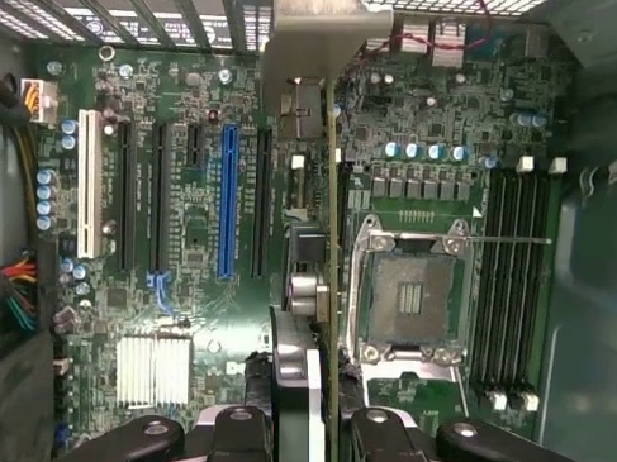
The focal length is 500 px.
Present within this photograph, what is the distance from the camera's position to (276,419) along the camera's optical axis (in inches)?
4.76

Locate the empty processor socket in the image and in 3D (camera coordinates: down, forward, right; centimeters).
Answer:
(414, 294), at (4.0, 31.8, 6.6)

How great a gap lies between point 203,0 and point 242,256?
0.495ft

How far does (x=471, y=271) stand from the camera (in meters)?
0.320

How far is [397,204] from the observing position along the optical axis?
31.0 cm

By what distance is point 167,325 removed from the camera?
304 millimetres

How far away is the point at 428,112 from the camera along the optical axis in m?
0.304

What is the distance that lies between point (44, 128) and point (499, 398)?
32.1 centimetres

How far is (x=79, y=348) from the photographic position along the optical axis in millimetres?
302

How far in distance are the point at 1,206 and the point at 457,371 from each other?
0.931 ft

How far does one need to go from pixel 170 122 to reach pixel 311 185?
0.301ft

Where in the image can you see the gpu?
[312,243]

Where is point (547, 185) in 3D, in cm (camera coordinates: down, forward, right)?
(-2.8, 31.2, 14.5)

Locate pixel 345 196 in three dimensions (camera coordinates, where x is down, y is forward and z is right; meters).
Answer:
(-0.021, 0.304, 0.022)

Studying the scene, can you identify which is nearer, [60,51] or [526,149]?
[60,51]

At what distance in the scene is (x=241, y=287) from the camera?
307mm

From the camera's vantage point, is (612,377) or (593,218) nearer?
(612,377)

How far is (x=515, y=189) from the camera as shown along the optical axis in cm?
31.1

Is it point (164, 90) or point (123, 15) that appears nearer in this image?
point (123, 15)
